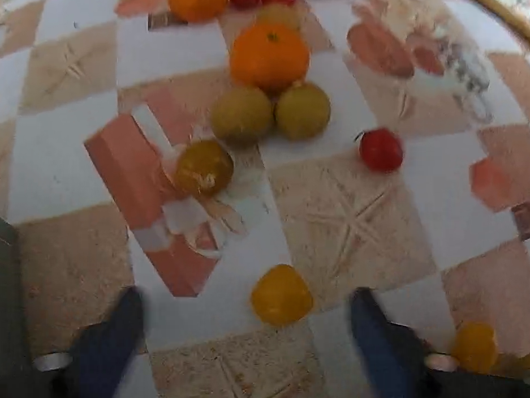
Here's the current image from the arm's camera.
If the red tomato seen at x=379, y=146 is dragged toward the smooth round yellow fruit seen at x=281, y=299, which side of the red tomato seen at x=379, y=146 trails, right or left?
Right.

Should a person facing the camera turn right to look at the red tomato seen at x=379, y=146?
No.

